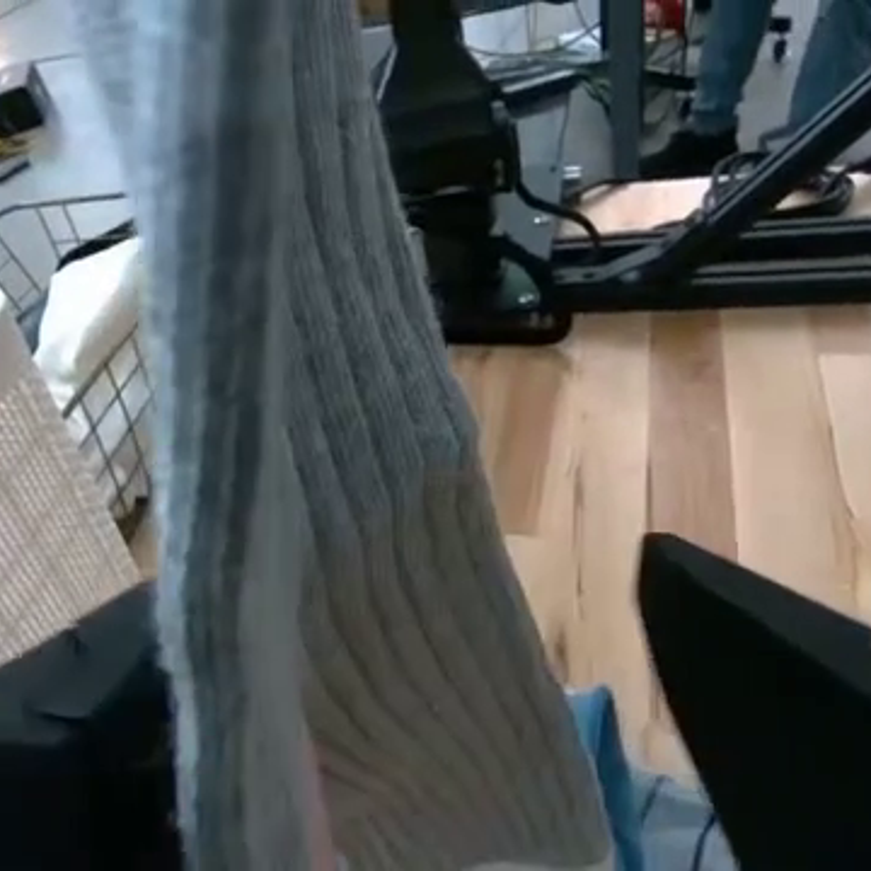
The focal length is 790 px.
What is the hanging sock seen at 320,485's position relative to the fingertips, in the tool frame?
left by 1.6 centimetres / up by 2.2 centimetres / back by 1.9 centimetres
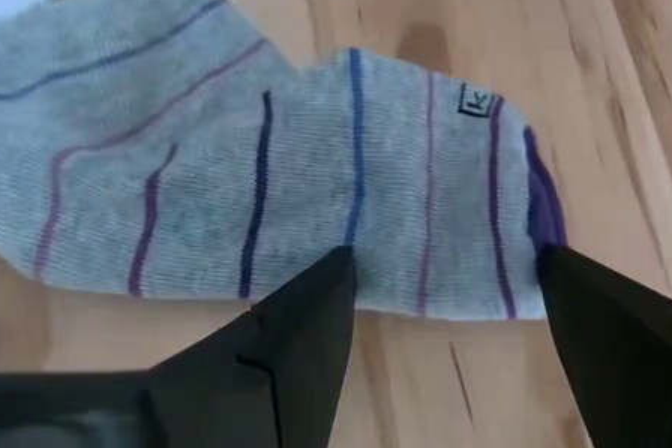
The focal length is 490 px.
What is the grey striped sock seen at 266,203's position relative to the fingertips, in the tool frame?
left by 4.4 centimetres / up by 1.2 centimetres / forward by 0.6 centimetres
